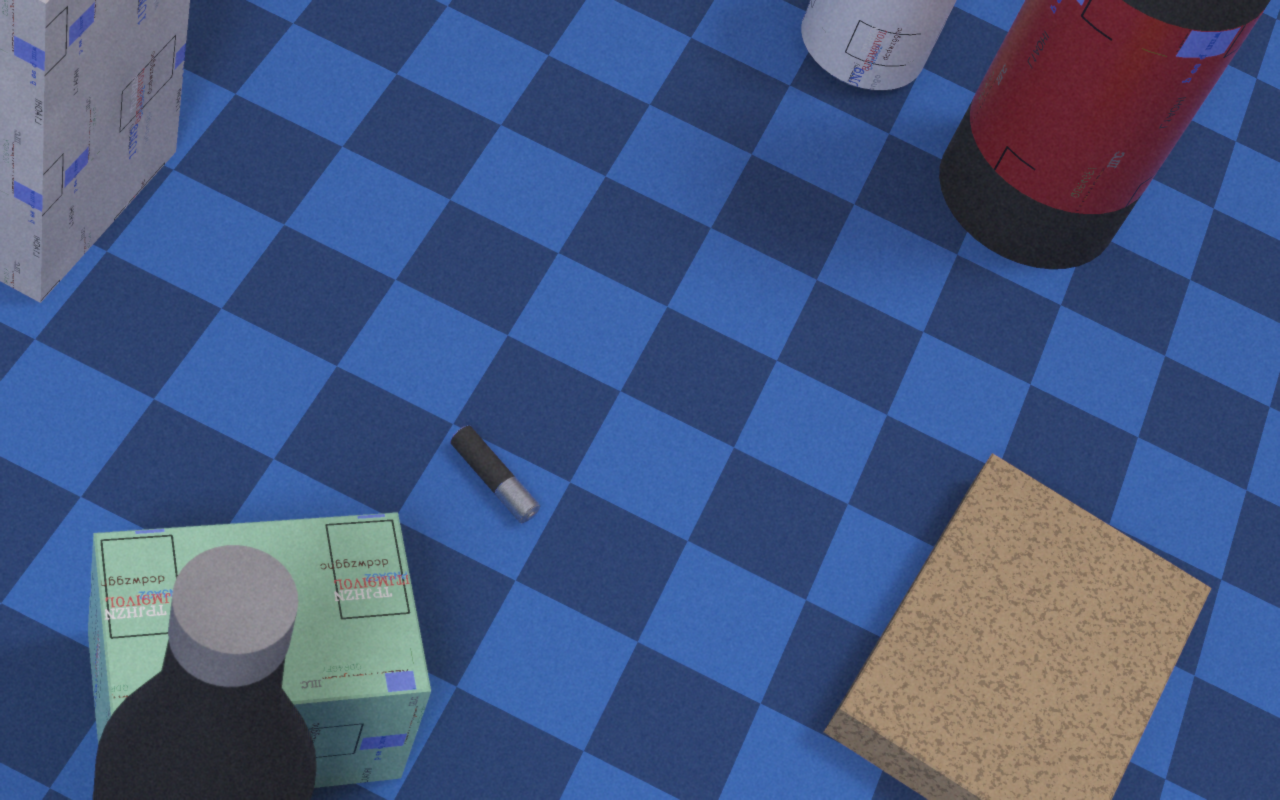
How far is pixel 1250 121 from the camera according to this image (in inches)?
41.43

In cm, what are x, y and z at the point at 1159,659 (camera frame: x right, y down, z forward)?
(20.4, 10.2, 82.2)

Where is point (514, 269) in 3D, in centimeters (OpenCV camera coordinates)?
(-5.3, -5.5, 88.5)

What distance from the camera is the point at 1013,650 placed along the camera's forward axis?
0.808 m

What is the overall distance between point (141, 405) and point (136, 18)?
0.480ft

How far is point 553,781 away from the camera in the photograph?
754 millimetres

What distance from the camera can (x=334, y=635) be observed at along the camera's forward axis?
2.259 ft

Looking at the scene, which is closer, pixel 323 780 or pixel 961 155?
pixel 323 780

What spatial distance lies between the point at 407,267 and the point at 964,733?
296mm

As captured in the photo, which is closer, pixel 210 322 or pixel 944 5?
pixel 210 322

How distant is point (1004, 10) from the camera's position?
3.465ft

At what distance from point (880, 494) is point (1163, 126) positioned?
0.198m

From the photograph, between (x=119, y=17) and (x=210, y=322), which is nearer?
(x=119, y=17)

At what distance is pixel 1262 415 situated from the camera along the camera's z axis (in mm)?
939

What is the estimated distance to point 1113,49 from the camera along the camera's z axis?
853mm

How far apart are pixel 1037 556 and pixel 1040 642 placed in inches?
1.56

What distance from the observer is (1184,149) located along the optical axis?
1029 millimetres
